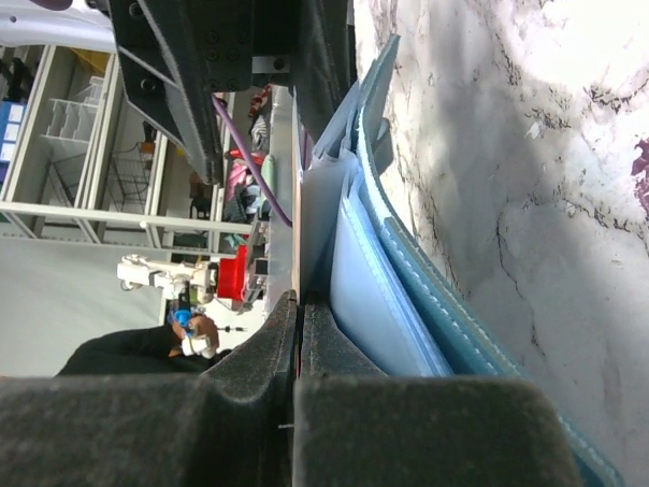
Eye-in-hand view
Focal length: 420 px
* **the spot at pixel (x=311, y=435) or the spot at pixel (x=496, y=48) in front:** The spot at pixel (x=311, y=435)
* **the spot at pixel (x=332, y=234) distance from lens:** 13 cm
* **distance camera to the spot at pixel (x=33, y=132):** 207 cm
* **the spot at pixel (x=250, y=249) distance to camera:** 100 cm
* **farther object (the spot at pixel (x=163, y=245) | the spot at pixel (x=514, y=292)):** The spot at pixel (x=163, y=245)
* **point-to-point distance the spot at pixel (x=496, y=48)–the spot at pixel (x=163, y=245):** 253 cm
